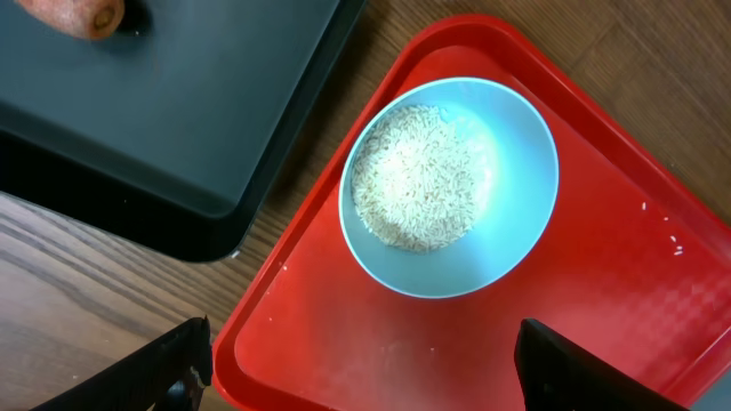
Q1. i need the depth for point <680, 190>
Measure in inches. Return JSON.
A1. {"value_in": 10.1}

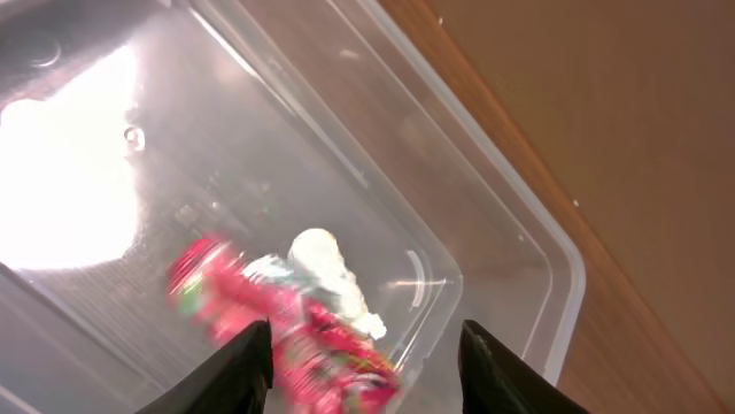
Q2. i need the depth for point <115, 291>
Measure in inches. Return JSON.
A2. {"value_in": 7.3}

